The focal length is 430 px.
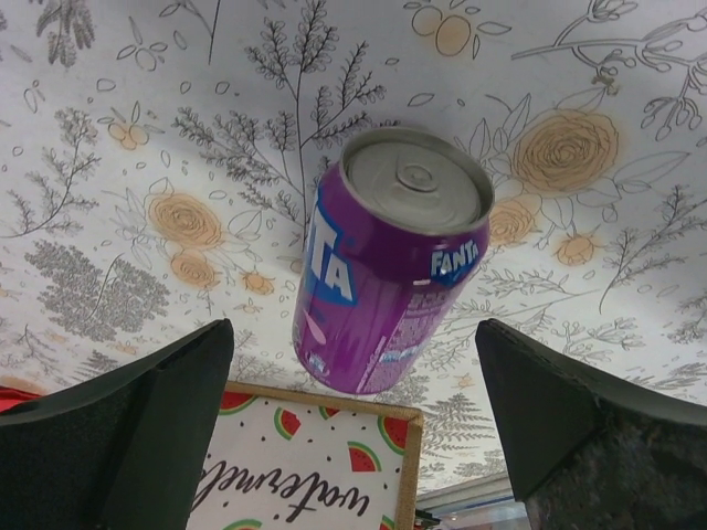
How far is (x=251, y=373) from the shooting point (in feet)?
1.150

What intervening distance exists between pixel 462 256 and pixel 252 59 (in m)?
0.104

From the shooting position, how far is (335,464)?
12.73 inches

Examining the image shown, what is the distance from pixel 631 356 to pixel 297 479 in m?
0.238

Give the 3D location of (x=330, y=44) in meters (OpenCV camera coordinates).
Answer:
(-0.009, -0.079, 0.150)

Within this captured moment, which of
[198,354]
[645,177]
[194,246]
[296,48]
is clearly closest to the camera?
[198,354]

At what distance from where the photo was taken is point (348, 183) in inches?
5.38

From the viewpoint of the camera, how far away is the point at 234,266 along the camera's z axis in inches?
9.82

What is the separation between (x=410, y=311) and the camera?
15.1 centimetres

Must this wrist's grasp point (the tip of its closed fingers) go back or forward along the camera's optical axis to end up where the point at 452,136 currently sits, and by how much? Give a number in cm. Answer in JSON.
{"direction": "forward", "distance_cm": 2.1}

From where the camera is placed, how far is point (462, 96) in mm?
157

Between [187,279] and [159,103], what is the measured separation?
0.389 feet

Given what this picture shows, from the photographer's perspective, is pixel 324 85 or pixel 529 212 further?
pixel 529 212

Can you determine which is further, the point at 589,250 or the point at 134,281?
the point at 134,281

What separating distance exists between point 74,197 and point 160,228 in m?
0.045

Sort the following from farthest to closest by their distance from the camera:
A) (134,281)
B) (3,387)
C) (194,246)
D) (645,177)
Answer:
(3,387)
(134,281)
(194,246)
(645,177)

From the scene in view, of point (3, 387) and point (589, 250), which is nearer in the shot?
point (589, 250)

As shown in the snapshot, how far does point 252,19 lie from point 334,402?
0.292 m

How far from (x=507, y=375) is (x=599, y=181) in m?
0.104

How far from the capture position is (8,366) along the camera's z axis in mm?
408

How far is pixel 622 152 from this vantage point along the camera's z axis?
166 mm

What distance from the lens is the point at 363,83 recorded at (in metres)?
0.159

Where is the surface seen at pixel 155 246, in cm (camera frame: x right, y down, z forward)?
(-11.5, -1.3, 24.5)

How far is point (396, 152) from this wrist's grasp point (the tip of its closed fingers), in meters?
0.062

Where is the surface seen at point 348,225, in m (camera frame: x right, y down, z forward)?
(-0.003, -0.014, 0.137)

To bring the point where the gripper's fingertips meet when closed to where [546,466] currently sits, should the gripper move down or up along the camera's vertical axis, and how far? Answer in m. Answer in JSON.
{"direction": "down", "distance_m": 0.026}

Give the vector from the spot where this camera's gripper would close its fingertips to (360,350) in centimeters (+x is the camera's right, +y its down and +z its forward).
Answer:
(0.2, 1.4, 2.4)
